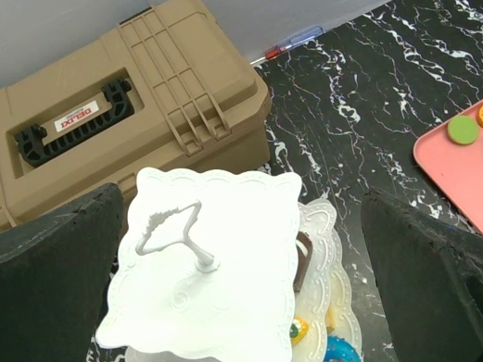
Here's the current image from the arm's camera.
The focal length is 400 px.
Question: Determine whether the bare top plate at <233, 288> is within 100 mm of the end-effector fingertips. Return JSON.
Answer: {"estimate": false}

